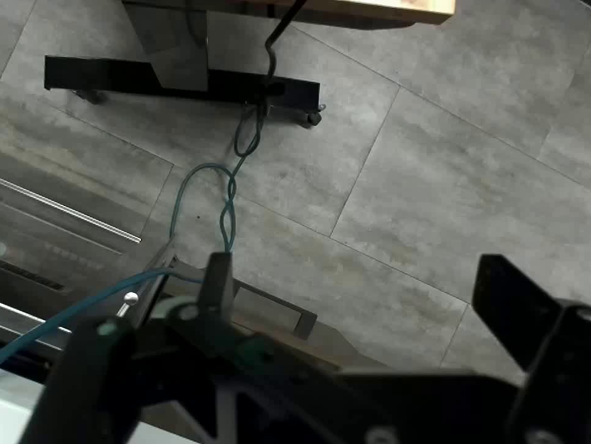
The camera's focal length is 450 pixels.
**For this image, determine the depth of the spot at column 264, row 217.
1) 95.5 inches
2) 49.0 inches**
2

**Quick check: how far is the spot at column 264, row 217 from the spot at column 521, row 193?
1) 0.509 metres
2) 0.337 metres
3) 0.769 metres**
3

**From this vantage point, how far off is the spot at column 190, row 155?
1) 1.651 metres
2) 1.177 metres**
2

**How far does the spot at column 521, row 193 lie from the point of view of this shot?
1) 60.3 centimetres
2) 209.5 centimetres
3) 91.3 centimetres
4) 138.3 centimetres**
4

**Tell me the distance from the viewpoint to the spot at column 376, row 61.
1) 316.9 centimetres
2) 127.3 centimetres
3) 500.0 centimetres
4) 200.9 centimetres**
2

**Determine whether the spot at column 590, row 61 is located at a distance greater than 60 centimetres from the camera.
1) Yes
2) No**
1

